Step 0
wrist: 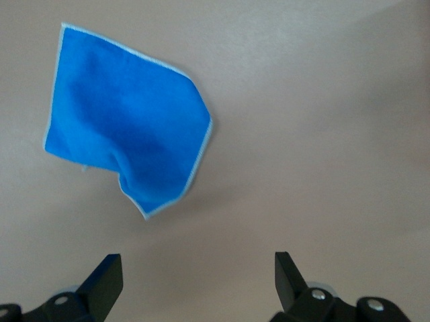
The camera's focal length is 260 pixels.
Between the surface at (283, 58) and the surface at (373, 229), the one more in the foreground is the surface at (283, 58).
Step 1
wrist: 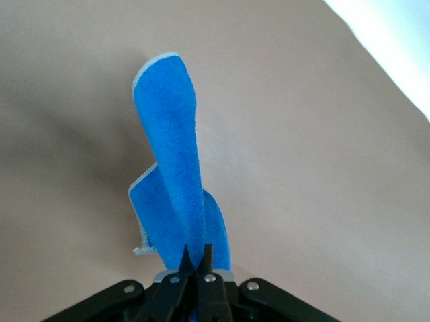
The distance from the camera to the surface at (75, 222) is 303 millimeters.
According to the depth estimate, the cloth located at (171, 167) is 147 millimeters from the camera.
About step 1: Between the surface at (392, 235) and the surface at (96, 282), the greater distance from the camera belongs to the surface at (392, 235).
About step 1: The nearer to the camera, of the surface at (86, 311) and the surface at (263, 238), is the surface at (86, 311).
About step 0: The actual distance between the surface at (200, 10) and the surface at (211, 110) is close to 127 millimeters.
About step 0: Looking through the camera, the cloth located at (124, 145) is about 347 millimeters away.
